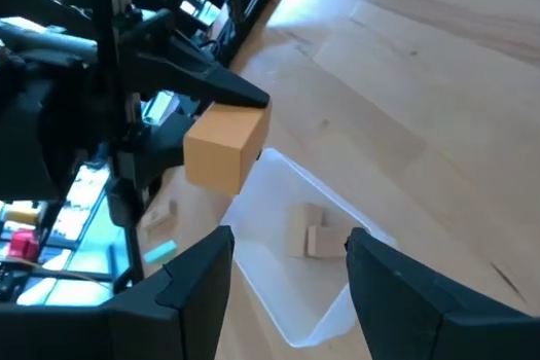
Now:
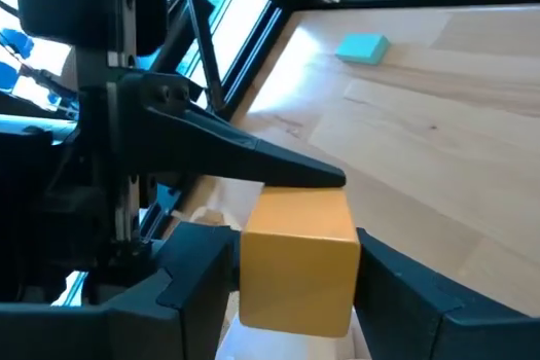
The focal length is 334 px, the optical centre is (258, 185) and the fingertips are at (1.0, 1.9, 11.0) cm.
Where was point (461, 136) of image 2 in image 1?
[433, 61]
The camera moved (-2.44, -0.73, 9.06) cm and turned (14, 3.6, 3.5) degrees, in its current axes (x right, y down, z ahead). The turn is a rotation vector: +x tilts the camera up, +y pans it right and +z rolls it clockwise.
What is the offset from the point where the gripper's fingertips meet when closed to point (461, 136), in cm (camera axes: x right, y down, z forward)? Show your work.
Same point in image 1: (433, 61)
Lens distortion: small
Corrected for the turn = (433, 61) rotated by (-14, -3.6, -3.5) degrees = (393, 141)
Shift in x = 393 - 461 = -68 px
Pixels from centre = 393 - 258 = 135 px
Depth = (focal length * move right - pixels from centre * move ahead) / shift = (334 * (-2.44) - 135 * 9.06) / (-68) = (-814.96 - 1223.1) / (-68) = -2038.06 / (-68) = 30.0 cm
Right of the camera: about 18.4 cm
Down from the camera: about -4.5 cm
From the fingertips = (right, down, depth) - fingertips = (18.4, -4.5, 30.0) - (1.0, 1.9, 11.0) = (17.4, -6.4, 19.0) cm
Between the fingers? no
